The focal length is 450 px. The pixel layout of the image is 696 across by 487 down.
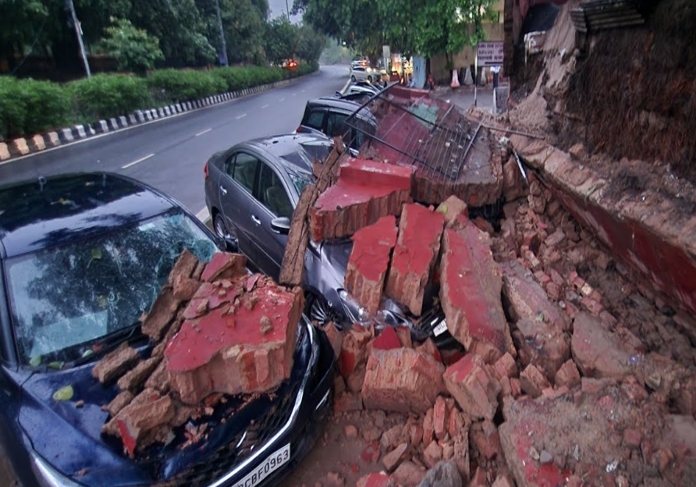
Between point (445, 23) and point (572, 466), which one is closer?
point (572, 466)

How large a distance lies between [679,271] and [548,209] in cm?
213

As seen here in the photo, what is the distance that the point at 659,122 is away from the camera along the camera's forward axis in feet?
11.5

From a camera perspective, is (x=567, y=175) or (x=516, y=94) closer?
(x=567, y=175)

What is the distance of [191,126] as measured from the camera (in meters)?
17.2

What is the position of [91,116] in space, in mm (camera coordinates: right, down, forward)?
(-9508, -4695, 16717)

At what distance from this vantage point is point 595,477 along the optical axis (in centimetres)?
231

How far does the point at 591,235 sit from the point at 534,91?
371cm

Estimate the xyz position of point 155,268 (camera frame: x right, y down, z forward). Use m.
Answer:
(-1.45, 0.19, 3.39)

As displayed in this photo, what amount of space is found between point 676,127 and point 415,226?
203 centimetres

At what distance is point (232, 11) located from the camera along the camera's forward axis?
117ft

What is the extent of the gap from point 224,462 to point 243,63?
43459 millimetres

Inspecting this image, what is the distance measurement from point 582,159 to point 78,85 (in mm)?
17689

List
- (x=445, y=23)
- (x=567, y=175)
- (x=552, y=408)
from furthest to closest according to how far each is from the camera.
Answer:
(x=445, y=23), (x=567, y=175), (x=552, y=408)

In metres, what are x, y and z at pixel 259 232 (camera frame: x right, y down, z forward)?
(-0.96, -0.11, 4.86)

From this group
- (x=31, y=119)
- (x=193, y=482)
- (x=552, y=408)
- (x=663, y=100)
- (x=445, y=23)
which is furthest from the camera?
(x=445, y=23)

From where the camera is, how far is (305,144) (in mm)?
5493

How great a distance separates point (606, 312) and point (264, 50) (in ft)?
153

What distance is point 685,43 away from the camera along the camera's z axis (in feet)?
10.7

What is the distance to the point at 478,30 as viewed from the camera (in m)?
20.2

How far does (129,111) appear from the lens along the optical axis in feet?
61.4

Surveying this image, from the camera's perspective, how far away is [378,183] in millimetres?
4298

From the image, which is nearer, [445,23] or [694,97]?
[694,97]
